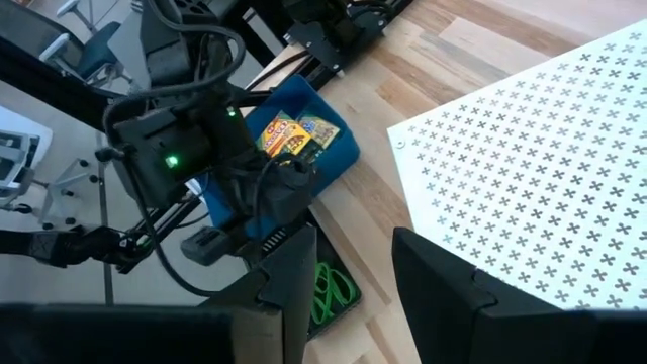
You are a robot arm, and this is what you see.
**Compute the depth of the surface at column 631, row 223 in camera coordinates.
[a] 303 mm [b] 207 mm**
[b]

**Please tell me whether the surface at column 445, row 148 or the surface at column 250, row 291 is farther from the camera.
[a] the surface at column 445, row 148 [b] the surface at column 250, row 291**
[a]

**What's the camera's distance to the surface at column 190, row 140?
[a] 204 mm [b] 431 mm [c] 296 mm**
[c]

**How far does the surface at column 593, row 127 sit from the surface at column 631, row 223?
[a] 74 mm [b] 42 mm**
[a]

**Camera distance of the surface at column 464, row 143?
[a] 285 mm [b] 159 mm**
[a]

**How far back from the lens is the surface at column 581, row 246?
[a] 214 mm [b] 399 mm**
[a]

